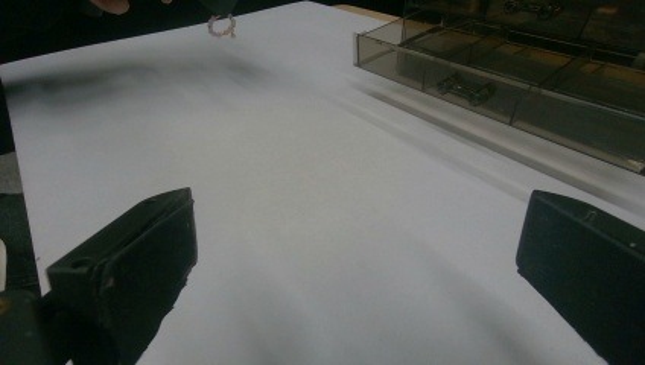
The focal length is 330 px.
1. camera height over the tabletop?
15.0 cm.
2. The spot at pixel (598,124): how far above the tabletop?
4.9 cm.
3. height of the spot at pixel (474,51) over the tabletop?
4.0 cm.
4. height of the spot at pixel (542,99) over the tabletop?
5.4 cm.
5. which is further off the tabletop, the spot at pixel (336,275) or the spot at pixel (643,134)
The spot at pixel (643,134).
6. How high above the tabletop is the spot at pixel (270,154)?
0.0 cm.
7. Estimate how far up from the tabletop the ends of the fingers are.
7.2 cm.
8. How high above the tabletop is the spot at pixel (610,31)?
7.6 cm.
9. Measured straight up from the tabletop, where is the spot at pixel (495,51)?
4.0 cm.
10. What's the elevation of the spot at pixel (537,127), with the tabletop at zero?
3.5 cm.
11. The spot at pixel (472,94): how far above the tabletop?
4.4 cm.
